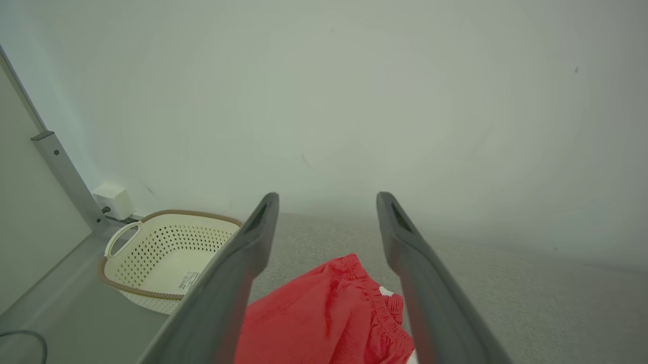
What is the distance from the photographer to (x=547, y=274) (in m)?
0.31

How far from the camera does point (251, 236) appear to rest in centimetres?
8.3

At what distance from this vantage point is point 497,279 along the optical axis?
301 mm

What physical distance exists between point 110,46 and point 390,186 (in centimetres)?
55.7

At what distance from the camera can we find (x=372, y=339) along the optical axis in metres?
0.19

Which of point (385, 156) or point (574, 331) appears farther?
point (385, 156)

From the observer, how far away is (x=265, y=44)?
1.218 feet

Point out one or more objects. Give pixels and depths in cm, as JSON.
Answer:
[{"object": "red shorts", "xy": [324, 313], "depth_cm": 19.2}]

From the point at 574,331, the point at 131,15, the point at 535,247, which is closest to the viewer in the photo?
the point at 574,331

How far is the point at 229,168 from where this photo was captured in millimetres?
506

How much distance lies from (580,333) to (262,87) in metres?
0.51

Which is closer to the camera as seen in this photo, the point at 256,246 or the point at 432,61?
the point at 256,246

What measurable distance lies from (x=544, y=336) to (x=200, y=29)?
0.59 metres

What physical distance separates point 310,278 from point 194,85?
38.8 centimetres

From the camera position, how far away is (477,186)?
40.7cm

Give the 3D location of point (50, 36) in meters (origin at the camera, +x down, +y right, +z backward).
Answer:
(-0.267, -0.520, -0.440)

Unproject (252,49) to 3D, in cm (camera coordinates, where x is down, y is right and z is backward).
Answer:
(-19.2, -10.7, -37.9)

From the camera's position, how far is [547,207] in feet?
1.30
